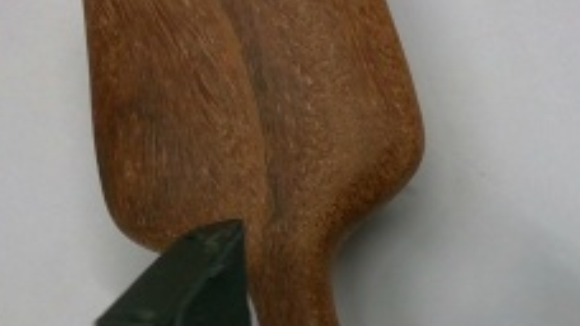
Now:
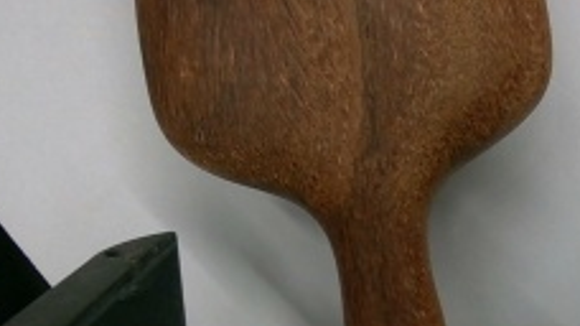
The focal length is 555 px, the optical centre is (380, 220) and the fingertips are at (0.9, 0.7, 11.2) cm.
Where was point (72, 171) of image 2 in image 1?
[45, 269]
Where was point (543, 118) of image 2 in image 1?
[437, 186]
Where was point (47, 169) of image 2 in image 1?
[24, 269]
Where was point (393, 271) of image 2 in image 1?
[299, 313]
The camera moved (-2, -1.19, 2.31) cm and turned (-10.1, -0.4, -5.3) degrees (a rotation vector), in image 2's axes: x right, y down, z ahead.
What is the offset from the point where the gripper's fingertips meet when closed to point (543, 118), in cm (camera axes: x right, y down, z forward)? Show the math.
In image 1: (437, 186)
Lens distortion: small
Corrected for the turn = (437, 186) rotated by (10.1, 0.4, 5.3) degrees = (450, 92)
Parallax in x = 450 - 543 = -93 px
Pixels from centre = 450 - 380 = 70 px
Depth = (focal length × move right - pixels from centre × move ahead) / parallax = (555 × (-2) - 70 × 2.31) / (-93) = (-1110 - 161.7) / (-93) = -1271.7 / (-93) = 13.7 cm
Right of the camera = (x - centre x) × depth / focal length = (543 - 380) × 13.7 / 555 = 4.0 cm
Down from the camera = (y - centre y) × depth / focal length = (118 - 220) × 13.7 / 555 = -2.5 cm
From the fingertips = (right, down, depth) - fingertips = (4.0, -2.5, 13.7) - (0.9, 0.7, 11.2) = (3.1, -3.2, 2.5) cm
Is that point where the fingertips would close? no
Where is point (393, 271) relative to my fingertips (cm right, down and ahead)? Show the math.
In image 1: (299, 313)
Lens distortion: small
Corrected for the turn = (299, 313) rotated by (10.1, 0.4, 5.3) degrees = (300, 207)
Parallax in x = 300 - 393 = -93 px
Pixels from centre = 300 - 380 = -80 px
Depth = (focal length × move right - pixels from centre × move ahead) / parallax = (555 × (-2) - (-80) × 2.31) / (-93) = (-1110 - (-184.8)) / (-93) = -925.2 / (-93) = 9.9 cm
Right of the camera = (x - centre x) × depth / focal length = (393 - 380) × 9.9 / 555 = 0.2 cm
Down from the camera = (y - centre y) × depth / focal length = (271 - 220) × 9.9 / 555 = 0.9 cm
From the fingertips = (right, down, depth) - fingertips = (0.2, 0.9, 9.9) - (0.9, 0.7, 11.2) = (-0.7, 0.2, -1.3) cm
Is that point where the fingertips would close? yes
